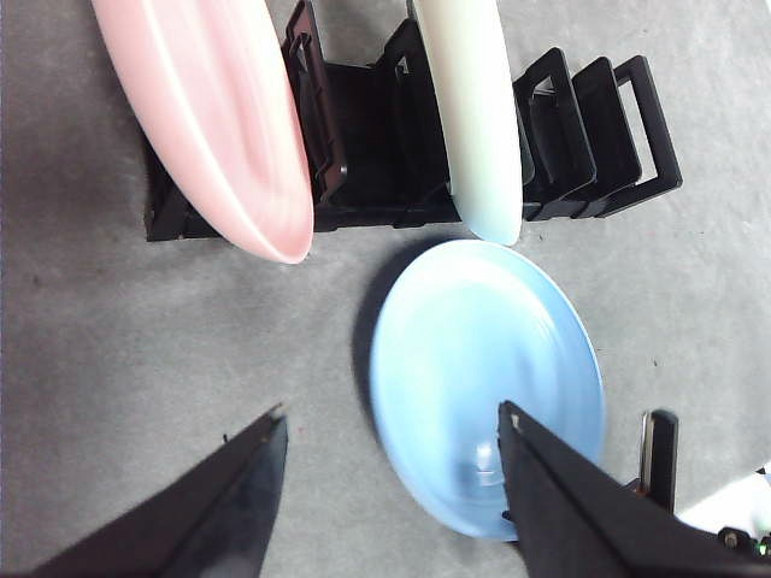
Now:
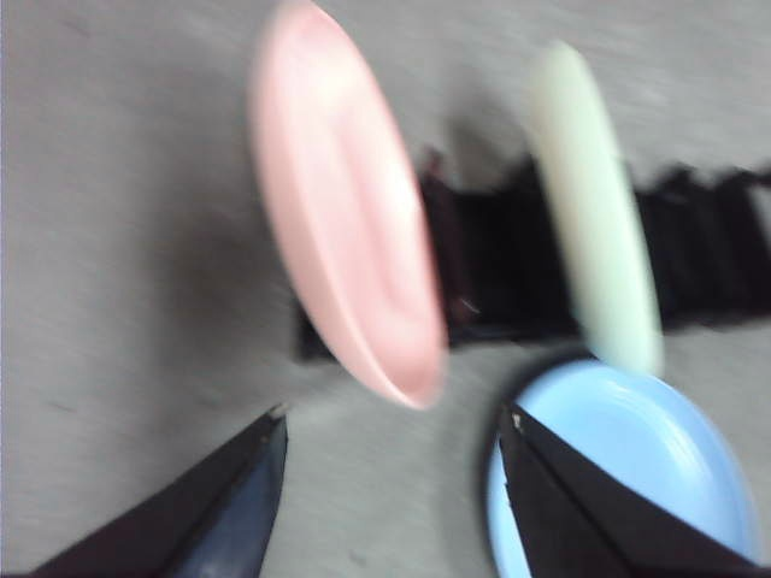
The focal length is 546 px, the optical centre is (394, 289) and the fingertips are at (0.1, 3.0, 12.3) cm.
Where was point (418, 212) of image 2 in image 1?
[284, 80]
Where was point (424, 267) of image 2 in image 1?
[293, 136]
